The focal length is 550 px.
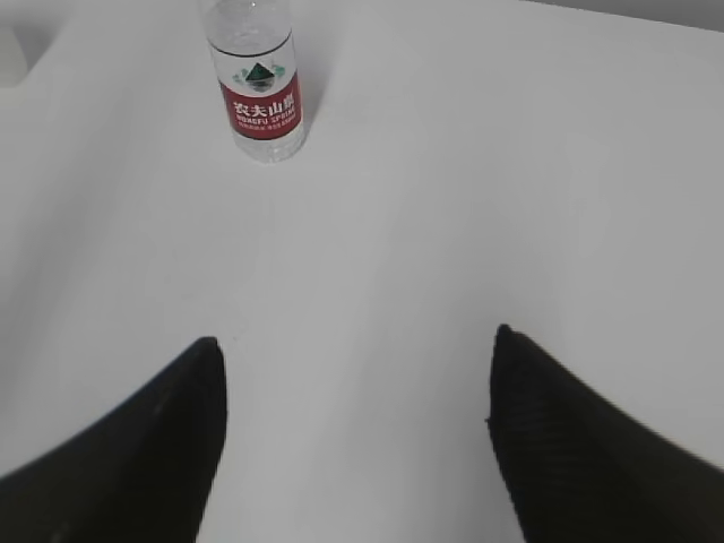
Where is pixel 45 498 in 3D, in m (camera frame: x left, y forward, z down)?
(0.038, 0.067, 0.029)

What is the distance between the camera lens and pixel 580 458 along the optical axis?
84 millimetres

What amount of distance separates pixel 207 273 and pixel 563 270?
289mm

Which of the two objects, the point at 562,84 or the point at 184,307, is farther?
the point at 562,84

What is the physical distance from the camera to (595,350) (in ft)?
1.387

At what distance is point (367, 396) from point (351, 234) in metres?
0.137

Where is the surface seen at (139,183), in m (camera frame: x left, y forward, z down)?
(0.197, 0.488, -0.059)

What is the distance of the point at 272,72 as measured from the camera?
1.360ft

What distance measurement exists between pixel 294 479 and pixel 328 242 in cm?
18.4

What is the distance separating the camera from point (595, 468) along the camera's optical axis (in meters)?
0.080

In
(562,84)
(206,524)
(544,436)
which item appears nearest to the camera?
(544,436)

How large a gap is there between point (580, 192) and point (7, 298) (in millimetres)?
478

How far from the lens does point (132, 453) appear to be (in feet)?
0.249

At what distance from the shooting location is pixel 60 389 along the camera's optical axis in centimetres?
40.0

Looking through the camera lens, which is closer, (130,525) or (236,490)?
(130,525)

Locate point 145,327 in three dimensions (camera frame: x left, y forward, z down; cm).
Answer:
(16.7, 42.4, 5.8)

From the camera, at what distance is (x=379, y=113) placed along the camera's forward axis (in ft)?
1.748

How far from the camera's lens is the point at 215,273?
44.8 centimetres

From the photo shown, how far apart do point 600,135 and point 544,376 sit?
1.585 ft

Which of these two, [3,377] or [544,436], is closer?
[544,436]

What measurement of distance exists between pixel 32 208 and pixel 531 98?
1.518 feet

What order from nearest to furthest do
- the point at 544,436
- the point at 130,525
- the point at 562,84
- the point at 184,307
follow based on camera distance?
the point at 130,525 < the point at 544,436 < the point at 184,307 < the point at 562,84

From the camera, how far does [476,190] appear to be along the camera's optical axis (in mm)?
491
